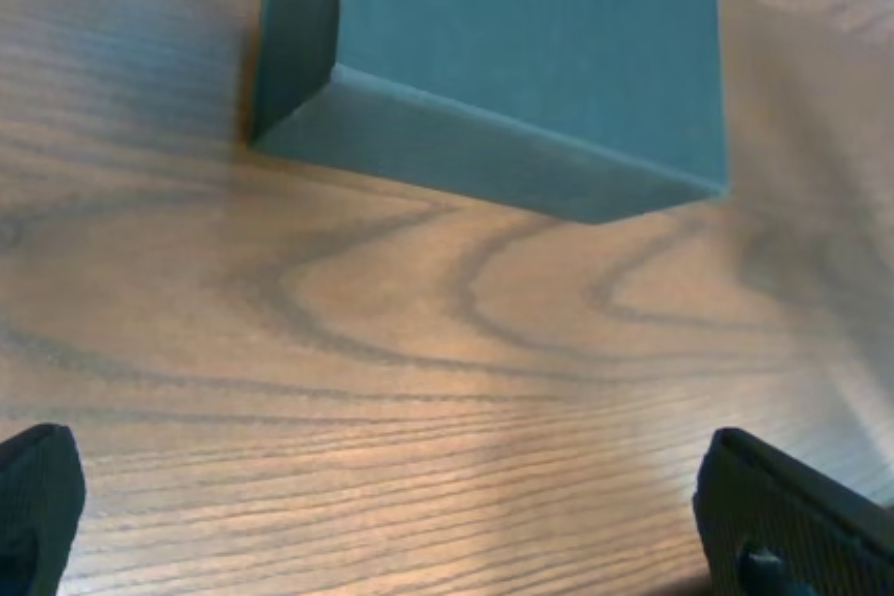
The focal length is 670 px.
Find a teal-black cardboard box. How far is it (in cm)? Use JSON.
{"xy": [491, 23], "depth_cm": 24.2}
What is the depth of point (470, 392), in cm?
31.4
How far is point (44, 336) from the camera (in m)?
0.228
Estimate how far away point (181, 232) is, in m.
0.258
